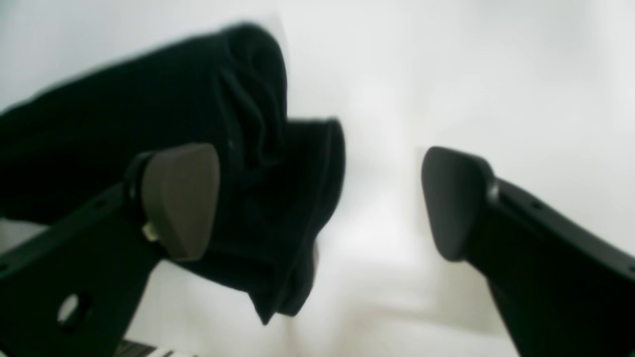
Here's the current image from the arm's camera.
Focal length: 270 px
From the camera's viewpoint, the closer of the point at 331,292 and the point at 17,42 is the point at 331,292.
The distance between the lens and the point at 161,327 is 0.249 m.
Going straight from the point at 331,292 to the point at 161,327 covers 0.181 m.
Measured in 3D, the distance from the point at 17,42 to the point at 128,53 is 0.188 m.
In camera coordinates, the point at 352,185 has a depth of 0.162 m.
